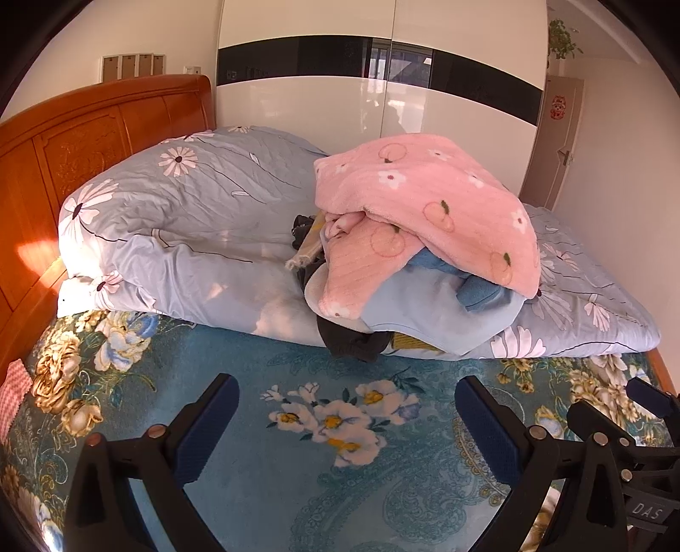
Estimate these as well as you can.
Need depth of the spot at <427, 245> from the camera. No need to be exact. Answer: 12 in.
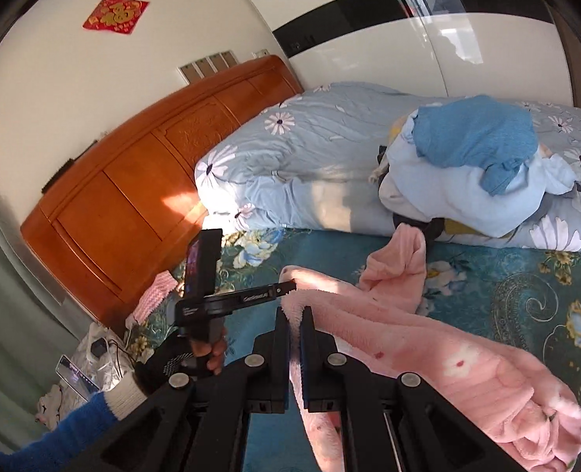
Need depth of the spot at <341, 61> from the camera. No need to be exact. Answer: 52 in.
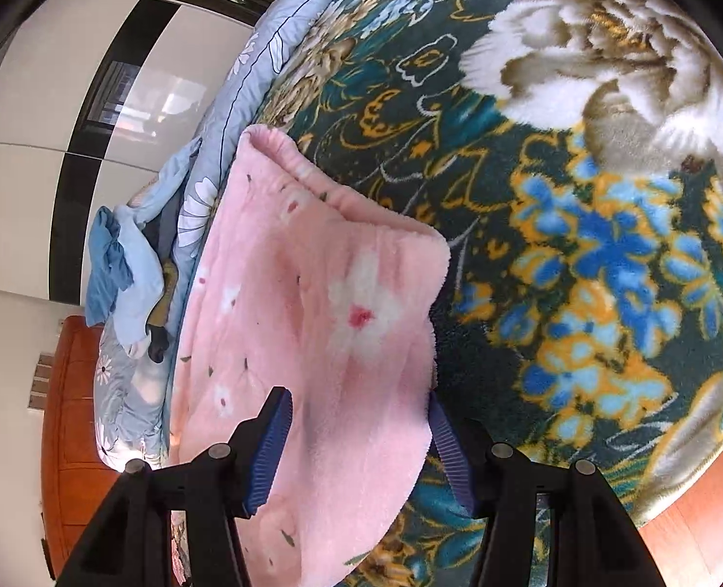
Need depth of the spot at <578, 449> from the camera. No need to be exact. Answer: 3 in.
